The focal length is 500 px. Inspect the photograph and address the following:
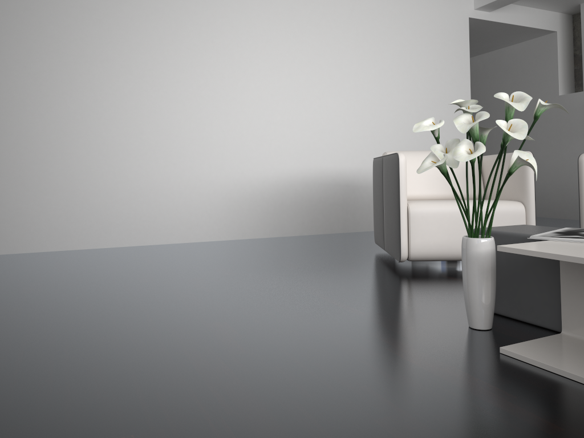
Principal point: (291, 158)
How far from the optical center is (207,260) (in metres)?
3.23

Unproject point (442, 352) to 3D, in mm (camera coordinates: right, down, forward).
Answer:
(447, 575, 1494)

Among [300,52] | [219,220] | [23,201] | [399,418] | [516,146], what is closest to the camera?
[399,418]

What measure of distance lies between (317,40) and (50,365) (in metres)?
3.81

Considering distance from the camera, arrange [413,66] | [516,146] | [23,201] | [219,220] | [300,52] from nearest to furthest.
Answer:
1. [23,201]
2. [219,220]
3. [300,52]
4. [413,66]
5. [516,146]

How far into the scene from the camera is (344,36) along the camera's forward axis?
4834 millimetres

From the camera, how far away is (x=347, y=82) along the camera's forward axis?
4829 mm

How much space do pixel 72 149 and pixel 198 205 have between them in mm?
1065

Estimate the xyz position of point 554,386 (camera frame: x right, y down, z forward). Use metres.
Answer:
(0.65, 0.56, 1.24)

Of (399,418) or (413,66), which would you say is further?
(413,66)

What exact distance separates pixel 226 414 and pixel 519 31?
612 centimetres

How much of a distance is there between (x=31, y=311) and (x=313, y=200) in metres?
2.90

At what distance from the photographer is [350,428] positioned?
1.05 meters

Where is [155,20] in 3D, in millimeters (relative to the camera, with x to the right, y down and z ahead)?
(-1114, -1129, 4095)

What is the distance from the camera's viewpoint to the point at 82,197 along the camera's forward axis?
12.5 ft

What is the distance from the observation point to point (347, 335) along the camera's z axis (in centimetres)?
167

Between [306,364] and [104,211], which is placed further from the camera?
[104,211]

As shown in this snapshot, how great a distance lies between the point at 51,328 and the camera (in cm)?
177

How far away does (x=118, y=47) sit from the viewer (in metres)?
3.97

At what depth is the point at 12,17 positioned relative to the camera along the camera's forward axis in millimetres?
3670

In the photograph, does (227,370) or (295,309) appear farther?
(295,309)

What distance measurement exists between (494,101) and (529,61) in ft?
2.41

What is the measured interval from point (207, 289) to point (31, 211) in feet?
6.54
